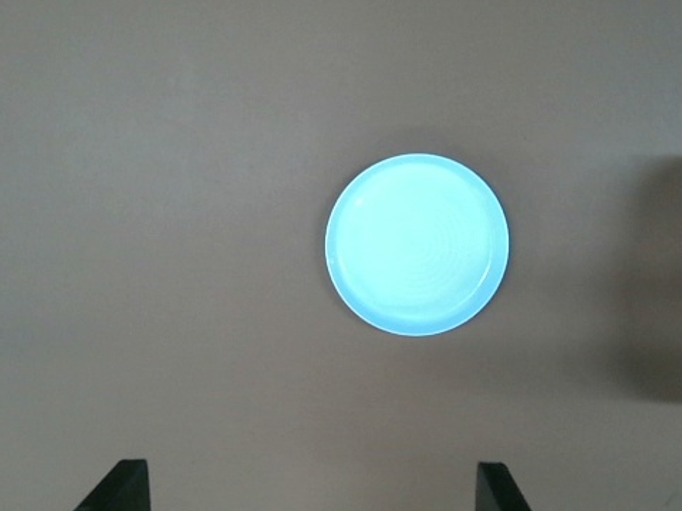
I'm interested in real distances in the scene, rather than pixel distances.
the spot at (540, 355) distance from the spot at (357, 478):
0.244 meters
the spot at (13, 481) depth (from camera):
0.644 meters
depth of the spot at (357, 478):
0.611 meters
